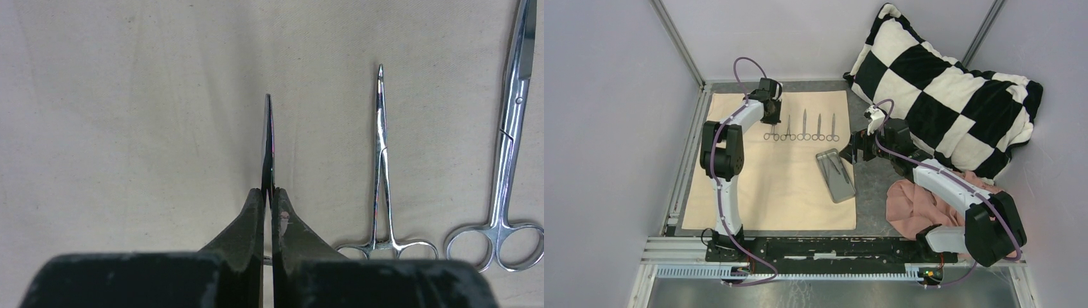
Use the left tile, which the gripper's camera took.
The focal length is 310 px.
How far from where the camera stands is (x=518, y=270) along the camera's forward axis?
0.572ft

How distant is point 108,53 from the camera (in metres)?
0.150

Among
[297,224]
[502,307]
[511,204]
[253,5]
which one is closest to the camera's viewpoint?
[297,224]

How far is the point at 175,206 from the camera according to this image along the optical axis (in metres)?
0.174

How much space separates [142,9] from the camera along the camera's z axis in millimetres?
143

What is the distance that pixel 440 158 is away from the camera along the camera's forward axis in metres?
0.157

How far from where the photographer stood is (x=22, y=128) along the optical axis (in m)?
0.164

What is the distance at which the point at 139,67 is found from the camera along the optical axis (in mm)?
151

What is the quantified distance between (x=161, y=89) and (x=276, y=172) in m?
0.072

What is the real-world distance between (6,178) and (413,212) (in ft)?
0.756

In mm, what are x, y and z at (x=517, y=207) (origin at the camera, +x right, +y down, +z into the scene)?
(133, 29, 164)

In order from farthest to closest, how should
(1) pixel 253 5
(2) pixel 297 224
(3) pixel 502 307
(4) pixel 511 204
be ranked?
(3) pixel 502 307 → (4) pixel 511 204 → (1) pixel 253 5 → (2) pixel 297 224

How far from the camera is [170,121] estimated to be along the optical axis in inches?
6.24

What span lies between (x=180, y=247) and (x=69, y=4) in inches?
5.43

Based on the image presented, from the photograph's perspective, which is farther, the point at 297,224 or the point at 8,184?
the point at 8,184

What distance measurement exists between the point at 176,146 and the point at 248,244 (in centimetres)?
9.7

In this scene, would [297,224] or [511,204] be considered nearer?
[297,224]

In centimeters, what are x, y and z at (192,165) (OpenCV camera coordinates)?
(-4.3, 0.6, 16.5)

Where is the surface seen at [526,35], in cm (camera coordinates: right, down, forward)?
(11.5, -5.4, 13.7)

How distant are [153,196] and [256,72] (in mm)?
90

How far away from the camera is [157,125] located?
15.9 centimetres

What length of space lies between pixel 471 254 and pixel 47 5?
25.7 cm

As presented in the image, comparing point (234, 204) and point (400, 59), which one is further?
point (234, 204)
